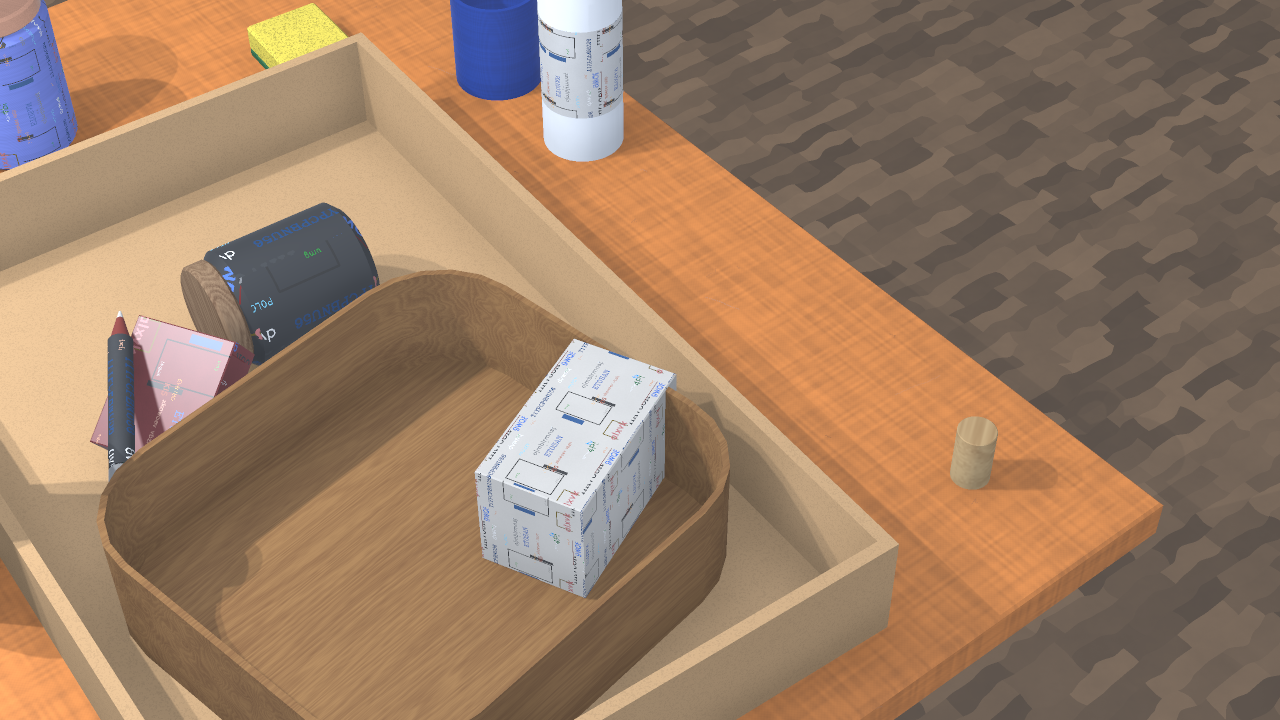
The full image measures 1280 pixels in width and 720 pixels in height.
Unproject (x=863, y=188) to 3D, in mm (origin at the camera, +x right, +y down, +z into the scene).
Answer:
(290, -223, 2525)

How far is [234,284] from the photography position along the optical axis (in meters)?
1.23

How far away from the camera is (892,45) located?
9.021ft

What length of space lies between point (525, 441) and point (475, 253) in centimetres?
27.2

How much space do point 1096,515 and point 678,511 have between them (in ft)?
0.84

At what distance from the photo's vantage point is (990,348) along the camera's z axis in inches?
91.09

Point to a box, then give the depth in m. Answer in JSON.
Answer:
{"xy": [575, 468], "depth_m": 1.108}

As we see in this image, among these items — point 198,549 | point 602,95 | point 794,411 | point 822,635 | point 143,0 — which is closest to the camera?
point 822,635

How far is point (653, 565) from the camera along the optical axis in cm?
106.6

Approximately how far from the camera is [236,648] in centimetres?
111.5

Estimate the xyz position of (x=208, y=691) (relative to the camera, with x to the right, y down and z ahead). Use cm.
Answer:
(-23.8, 18.3, 107.3)

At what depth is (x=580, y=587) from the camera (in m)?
1.14

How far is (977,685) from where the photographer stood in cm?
196.7

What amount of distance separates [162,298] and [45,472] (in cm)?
16.6

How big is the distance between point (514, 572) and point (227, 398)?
0.20 meters

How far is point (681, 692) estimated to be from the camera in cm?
103.0

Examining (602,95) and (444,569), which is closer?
(444,569)

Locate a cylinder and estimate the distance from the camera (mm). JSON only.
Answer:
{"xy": [973, 452], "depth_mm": 1184}

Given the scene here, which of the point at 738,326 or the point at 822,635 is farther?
the point at 738,326
